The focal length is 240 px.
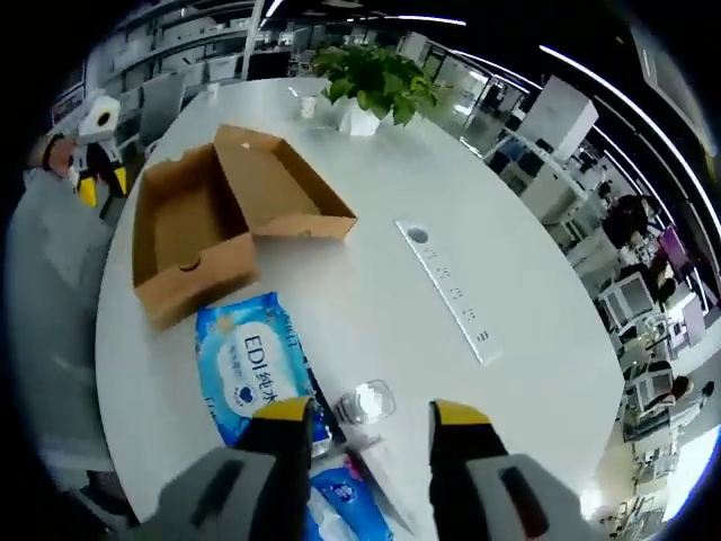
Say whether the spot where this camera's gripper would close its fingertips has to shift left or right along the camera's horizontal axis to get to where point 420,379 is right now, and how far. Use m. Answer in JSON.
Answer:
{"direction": "right", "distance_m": 0.052}

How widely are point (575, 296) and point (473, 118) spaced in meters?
5.494

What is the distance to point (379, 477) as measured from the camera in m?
0.161

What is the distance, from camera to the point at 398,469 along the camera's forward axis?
215 millimetres

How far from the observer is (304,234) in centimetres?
28.2

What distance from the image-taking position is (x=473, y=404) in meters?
0.280

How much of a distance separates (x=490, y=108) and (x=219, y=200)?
19.988ft

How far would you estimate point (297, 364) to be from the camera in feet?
0.734

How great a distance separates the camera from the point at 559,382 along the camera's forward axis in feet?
1.101

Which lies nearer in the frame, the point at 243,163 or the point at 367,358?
the point at 367,358

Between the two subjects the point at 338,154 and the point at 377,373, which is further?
the point at 338,154

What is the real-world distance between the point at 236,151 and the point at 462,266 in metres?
0.474

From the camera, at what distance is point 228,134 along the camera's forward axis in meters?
0.318

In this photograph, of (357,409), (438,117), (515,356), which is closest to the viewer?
(357,409)

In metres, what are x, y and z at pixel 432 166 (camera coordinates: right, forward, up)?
(0.178, 0.614, 0.363)

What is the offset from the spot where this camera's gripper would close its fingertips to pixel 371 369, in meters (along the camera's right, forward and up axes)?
(-0.011, 0.148, -0.040)

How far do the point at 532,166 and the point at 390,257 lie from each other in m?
4.020

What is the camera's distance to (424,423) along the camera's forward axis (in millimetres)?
253

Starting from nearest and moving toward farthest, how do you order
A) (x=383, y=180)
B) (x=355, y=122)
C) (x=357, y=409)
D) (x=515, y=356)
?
(x=357, y=409), (x=515, y=356), (x=383, y=180), (x=355, y=122)

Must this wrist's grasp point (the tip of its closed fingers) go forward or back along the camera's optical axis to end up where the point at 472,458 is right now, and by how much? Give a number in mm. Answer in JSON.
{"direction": "back", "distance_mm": 68}

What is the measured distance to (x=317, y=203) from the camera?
375 mm

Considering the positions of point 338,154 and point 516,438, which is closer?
point 516,438

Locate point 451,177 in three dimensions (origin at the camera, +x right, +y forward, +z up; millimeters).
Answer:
(232, 607, 327)

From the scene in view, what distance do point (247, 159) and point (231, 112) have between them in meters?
0.584

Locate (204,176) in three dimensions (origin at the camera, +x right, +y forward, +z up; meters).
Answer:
(-0.329, 0.343, 0.225)

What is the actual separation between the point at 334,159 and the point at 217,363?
49.2 centimetres

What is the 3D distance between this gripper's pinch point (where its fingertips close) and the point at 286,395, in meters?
0.130
